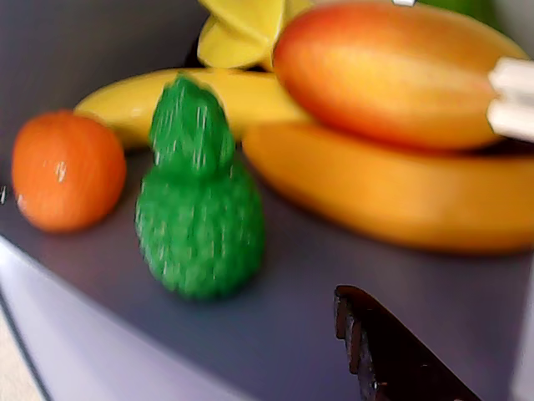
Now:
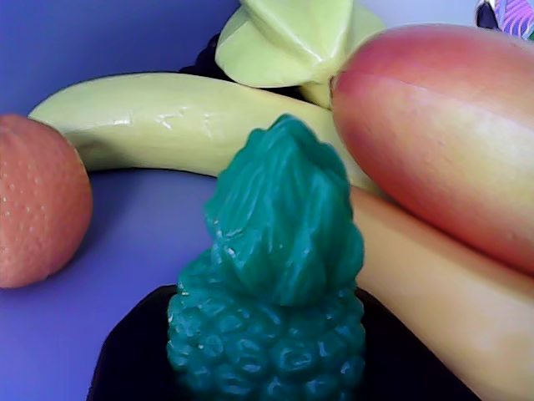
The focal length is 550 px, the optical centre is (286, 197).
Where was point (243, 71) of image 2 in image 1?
[217, 59]
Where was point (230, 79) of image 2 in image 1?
[210, 66]
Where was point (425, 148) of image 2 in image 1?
[324, 79]
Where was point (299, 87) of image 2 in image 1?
[261, 63]
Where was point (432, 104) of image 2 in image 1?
[323, 51]
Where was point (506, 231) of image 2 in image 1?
[380, 120]
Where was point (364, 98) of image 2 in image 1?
[286, 57]
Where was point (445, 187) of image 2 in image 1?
[340, 101]
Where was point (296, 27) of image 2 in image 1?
[248, 21]
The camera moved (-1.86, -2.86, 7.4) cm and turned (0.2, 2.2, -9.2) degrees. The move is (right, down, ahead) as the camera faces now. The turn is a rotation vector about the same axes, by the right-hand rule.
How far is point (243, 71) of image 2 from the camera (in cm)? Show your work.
Same point in image 1: (217, 59)
Lens distortion: small
Corrected for the turn = (217, 59) rotated by (-0.2, -2.2, 9.2) degrees = (219, 49)
Shift in x = 219 − 243 = -24 px
Pixels from centre = 219 − 286 = -67 px
Depth = (focal length × move right − pixels from centre × move ahead) ÷ shift = (550 × (-1.86) − (-67) × 7.4) ÷ (-24) = (-1023 − (-495.8)) ÷ (-24) = -527.2 ÷ (-24) = 22.0 cm
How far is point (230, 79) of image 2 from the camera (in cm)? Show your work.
Same point in image 1: (210, 66)
Lens distortion: small
Corrected for the turn = (210, 66) rotated by (-0.2, -2.2, 9.2) degrees = (210, 55)
Shift in y = 55 − 79 = -24 px
Pixels from centre = 55 − 197 = -142 px
Depth = (focal length × move down − pixels from centre × move ahead) ÷ shift = (550 × (-2.86) − (-142) × 7.4) ÷ (-24) = (-1573 − (-1050.8)) ÷ (-24) = -522.2 ÷ (-24) = 21.8 cm
